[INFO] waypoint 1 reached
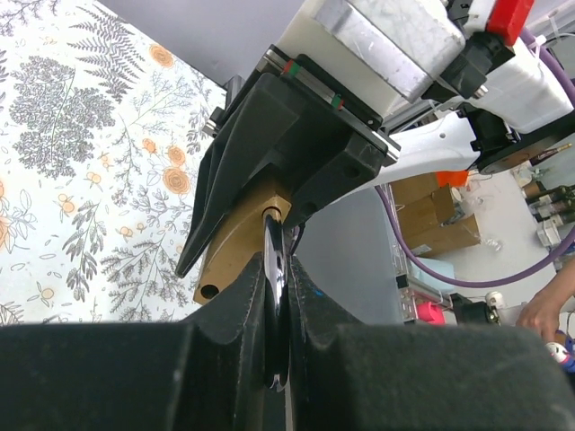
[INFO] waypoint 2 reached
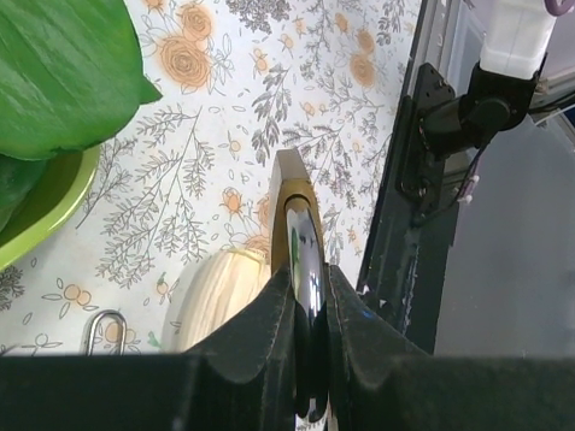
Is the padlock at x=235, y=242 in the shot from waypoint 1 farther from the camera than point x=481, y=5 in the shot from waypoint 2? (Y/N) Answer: N
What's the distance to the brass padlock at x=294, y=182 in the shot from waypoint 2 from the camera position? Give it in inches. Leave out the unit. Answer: 5.7
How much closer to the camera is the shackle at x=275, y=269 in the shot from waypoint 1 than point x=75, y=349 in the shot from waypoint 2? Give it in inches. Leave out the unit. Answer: 6.9
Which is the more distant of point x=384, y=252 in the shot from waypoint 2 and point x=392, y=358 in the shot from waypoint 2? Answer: point x=384, y=252 in the shot from waypoint 2
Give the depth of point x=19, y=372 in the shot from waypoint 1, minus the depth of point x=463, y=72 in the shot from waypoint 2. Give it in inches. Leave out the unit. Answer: -25.1
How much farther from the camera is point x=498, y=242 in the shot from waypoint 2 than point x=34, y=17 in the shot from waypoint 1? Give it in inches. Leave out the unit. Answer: 9.4
